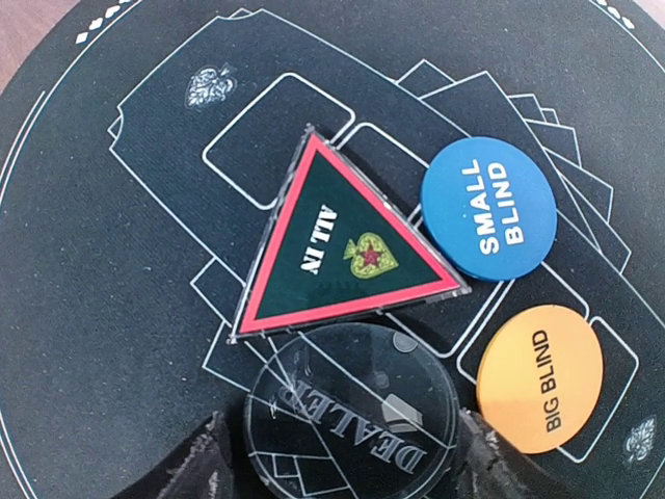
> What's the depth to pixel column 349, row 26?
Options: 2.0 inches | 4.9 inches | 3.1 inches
4.9 inches
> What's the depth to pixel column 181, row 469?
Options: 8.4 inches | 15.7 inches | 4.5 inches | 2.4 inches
2.4 inches
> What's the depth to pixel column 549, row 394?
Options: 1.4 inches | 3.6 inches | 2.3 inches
3.6 inches
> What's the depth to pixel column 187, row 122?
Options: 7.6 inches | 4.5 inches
4.5 inches
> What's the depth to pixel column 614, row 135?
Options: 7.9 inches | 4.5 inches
4.5 inches
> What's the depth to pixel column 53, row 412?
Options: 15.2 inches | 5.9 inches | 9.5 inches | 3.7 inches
3.7 inches
